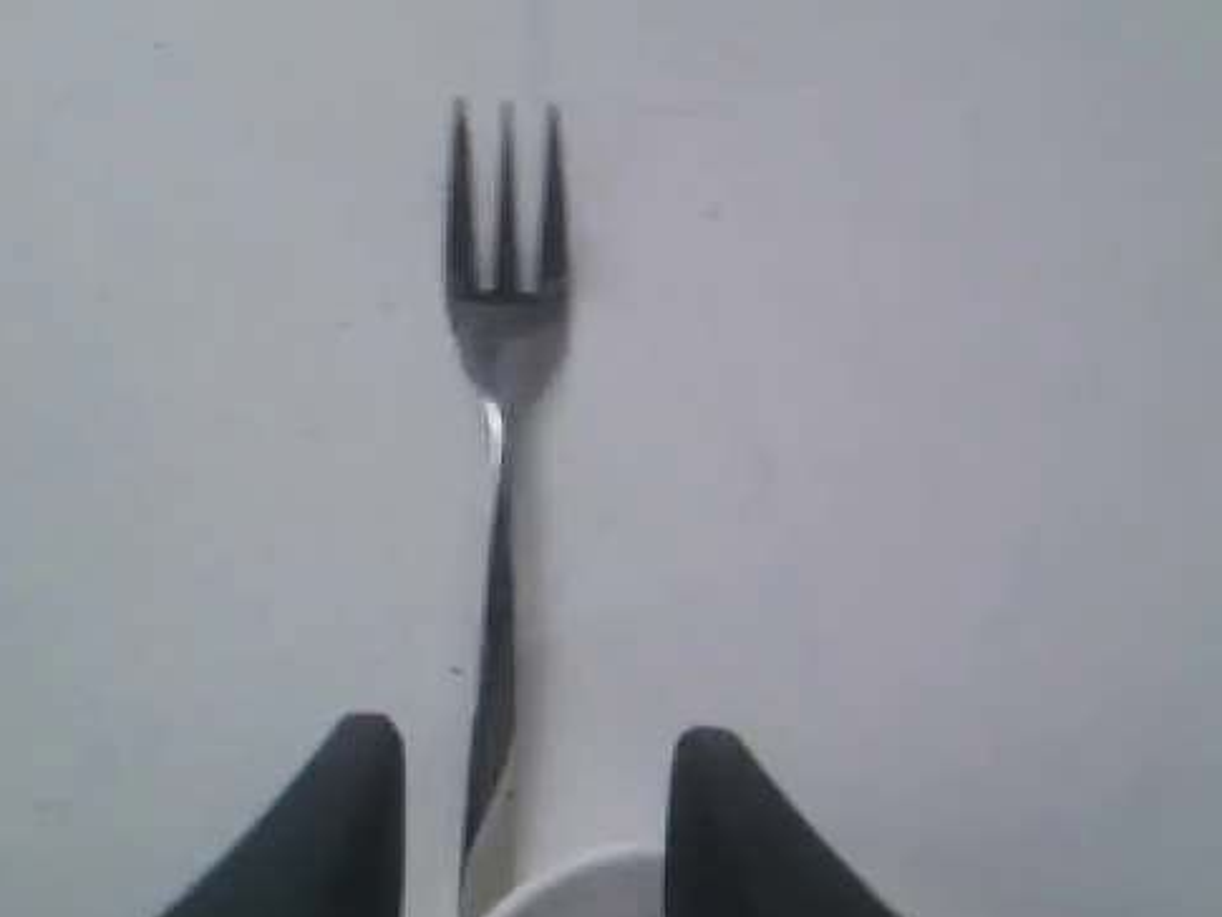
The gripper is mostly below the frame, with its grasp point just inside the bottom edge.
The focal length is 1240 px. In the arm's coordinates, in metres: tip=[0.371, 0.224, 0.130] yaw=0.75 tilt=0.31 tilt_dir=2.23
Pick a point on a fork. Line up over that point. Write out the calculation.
Fork: at (510, 321)
Going straight down, the gripper lands at: (520, 691)
Gap right in the picture ≈ -0.004 m
Gap up in the picture ≈ 0.072 m
Picture right, in the arm's axes = (cos(yaw), sin(yaw)) = (cos(0.75), sin(0.75)) = (0.732, 0.682)
Picture up, in the arm's axes = (-sin(yaw), cos(yaw)) = (-0.682, 0.732)
Move = gap right × picture right + gap up × picture up = -0.004 × (0.732, 0.682) + 0.072 × (-0.682, 0.732) = (-0.052, 0.050) m
Target = tip + move = (0.371, 0.224) + (-0.052, 0.050) = (0.319, 0.274) m
Distance to move = √((-0.052)² + 0.050²) = 0.072 m
Lined up already (within 0.02 m)? 0.072 ≥ 0.02, so no
